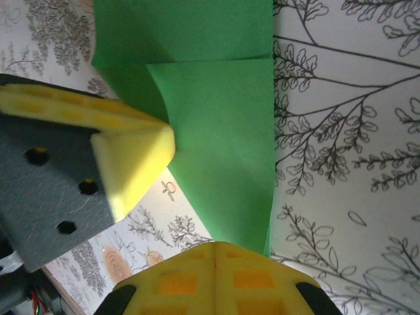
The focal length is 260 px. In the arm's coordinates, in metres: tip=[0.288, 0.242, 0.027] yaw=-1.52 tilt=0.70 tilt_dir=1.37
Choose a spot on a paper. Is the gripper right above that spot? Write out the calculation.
Paper: pixel (216, 131)
Spot straight below the gripper: (236, 237)
Offset right in the picture ≈ -0.009 m
Offset up in the picture ≈ 0.043 m
Picture right, in the arm's axes = (cos(yaw), sin(yaw)) = (cos(-1.52), sin(-1.52)) = (0.051, -0.999)
Picture up, in the arm's axes = (-sin(yaw), cos(yaw)) = (0.999, 0.051)
Move = offset right × picture right + offset up × picture up = -0.009 × (0.051, -0.999) + 0.043 × (0.999, 0.051) = (0.042, 0.011) m
Goal = tip + move = (0.288, 0.242) + (0.042, 0.011) = (0.330, 0.253) m
Length of the move = √(0.042² + 0.011²) = 0.043 m
Lined up (within 0.02 m)? 0.043 ≥ 0.02, so no
